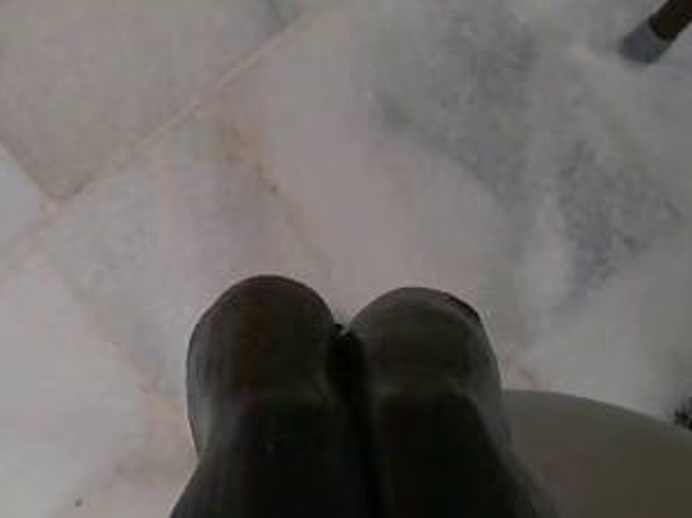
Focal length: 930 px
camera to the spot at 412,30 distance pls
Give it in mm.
656 mm.
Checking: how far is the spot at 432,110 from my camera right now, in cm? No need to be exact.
65 cm.
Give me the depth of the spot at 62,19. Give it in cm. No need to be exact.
63 cm.
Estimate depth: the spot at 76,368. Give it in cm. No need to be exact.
61 cm.
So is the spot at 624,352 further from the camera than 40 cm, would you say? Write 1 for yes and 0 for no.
1
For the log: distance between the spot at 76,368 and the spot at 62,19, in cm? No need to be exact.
24 cm.
